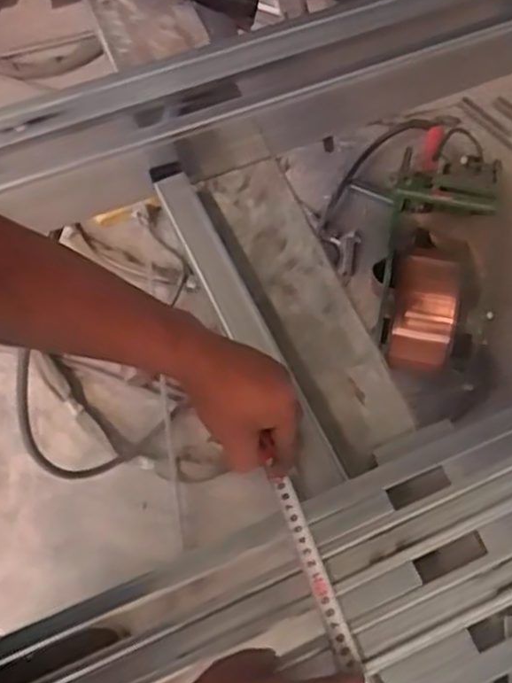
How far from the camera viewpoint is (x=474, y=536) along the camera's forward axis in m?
0.638

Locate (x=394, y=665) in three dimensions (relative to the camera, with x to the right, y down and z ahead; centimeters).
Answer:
(11.1, 25.3, 58.7)

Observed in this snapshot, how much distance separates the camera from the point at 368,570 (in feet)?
2.031

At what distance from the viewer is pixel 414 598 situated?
0.610m

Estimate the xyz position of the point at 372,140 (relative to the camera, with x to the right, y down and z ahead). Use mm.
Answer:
(312, -541, 1840)

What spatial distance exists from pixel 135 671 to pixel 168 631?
3.7 centimetres

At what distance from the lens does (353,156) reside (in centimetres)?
186.3

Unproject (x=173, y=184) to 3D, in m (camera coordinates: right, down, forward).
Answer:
(-0.100, -0.193, 0.856)

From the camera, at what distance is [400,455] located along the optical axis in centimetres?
67.5

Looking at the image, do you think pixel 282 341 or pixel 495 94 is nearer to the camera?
pixel 282 341

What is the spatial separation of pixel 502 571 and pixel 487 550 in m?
0.025

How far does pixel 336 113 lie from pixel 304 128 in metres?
0.046

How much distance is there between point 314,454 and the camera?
0.688 m

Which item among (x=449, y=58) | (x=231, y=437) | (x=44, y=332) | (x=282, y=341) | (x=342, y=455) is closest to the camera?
(x=44, y=332)

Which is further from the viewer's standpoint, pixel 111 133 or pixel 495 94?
pixel 495 94

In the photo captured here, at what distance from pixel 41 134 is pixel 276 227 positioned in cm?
31.0

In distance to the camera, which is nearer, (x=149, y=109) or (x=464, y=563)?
(x=464, y=563)

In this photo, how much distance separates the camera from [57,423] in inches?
59.32

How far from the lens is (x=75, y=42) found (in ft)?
6.841

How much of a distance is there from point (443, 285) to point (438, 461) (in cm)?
57.8

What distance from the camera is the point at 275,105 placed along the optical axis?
84.6 centimetres

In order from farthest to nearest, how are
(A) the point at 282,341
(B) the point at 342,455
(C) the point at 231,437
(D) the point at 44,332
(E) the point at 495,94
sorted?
(E) the point at 495,94, (A) the point at 282,341, (B) the point at 342,455, (C) the point at 231,437, (D) the point at 44,332

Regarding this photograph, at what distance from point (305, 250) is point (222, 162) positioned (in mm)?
177
